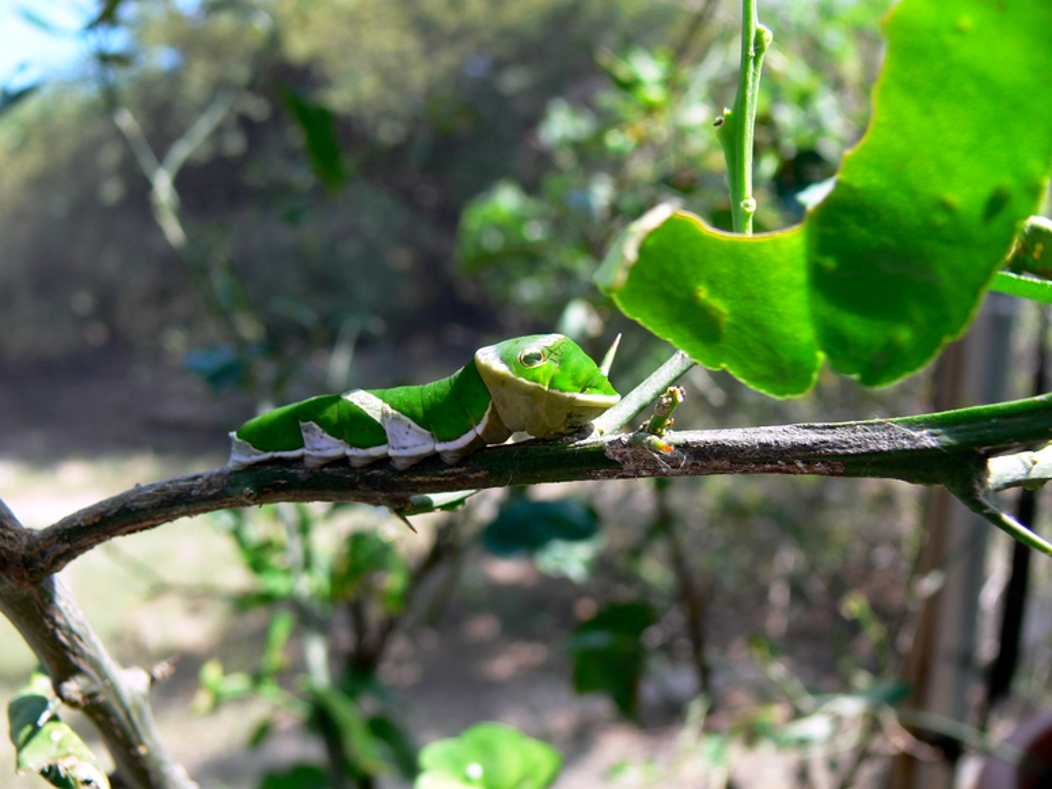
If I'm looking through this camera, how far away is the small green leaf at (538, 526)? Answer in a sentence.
In this image, the depth of the small green leaf at (538, 526) is roughly 320 mm.

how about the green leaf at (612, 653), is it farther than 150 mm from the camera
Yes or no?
yes

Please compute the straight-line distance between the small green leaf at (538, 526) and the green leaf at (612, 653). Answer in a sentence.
Measured point to point, the small green leaf at (538, 526) and the green leaf at (612, 653) are 67 mm apart.

